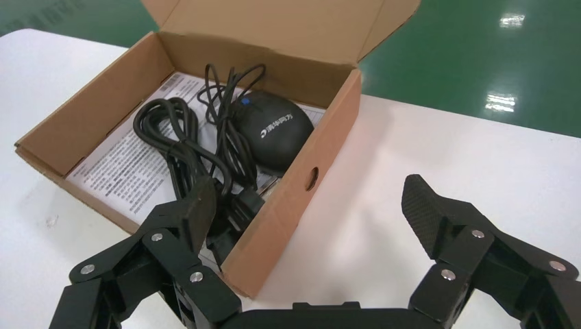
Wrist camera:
The z-distance from the camera to the mouse at (274, 133) is 23.0 centimetres.
The point at (183, 210) has a depth from the camera of 11.7 centimetres.
Looking at the point at (327, 133) and the point at (124, 303), the camera sits closer to the point at (124, 303).
